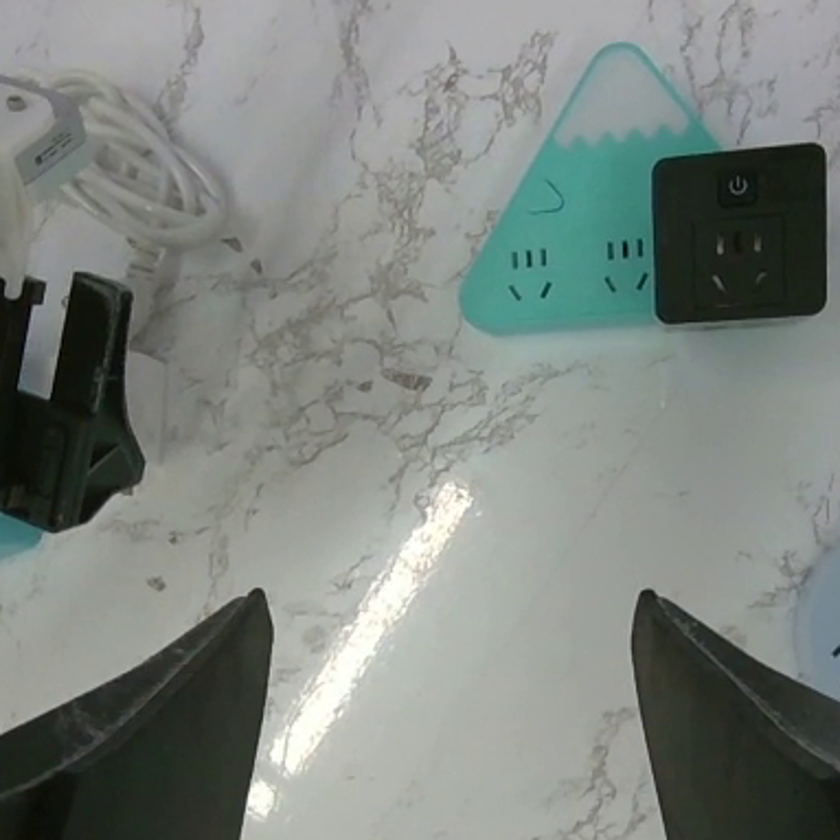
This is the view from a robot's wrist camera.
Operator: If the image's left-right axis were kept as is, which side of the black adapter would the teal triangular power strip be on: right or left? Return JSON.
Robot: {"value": "left"}
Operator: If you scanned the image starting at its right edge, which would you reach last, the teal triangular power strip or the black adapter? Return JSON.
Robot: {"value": "the teal triangular power strip"}
